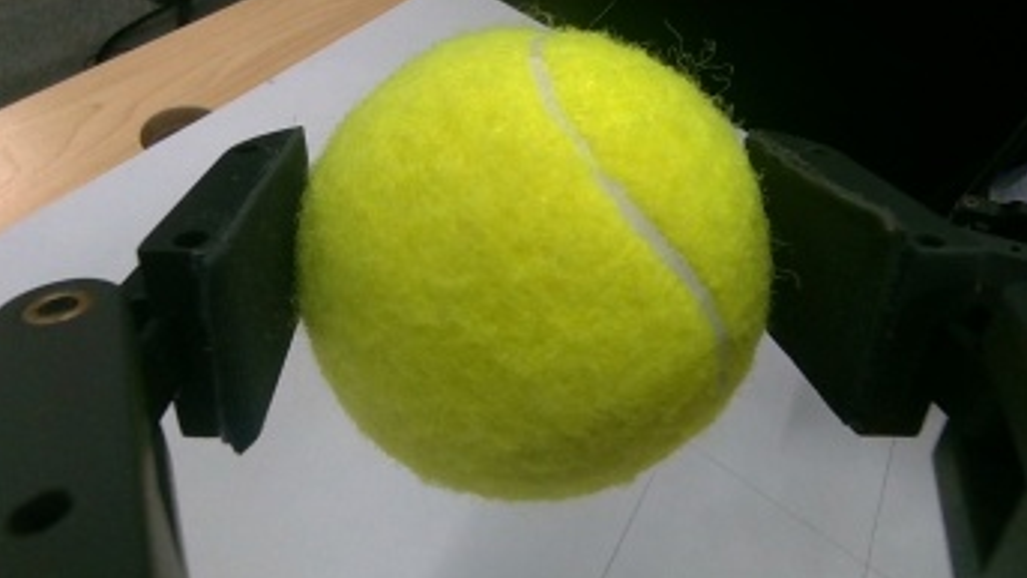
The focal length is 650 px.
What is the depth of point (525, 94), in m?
0.082
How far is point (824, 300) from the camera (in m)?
0.090
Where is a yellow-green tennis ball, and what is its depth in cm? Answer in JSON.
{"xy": [537, 268], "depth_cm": 7.7}
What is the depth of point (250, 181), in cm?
9.0
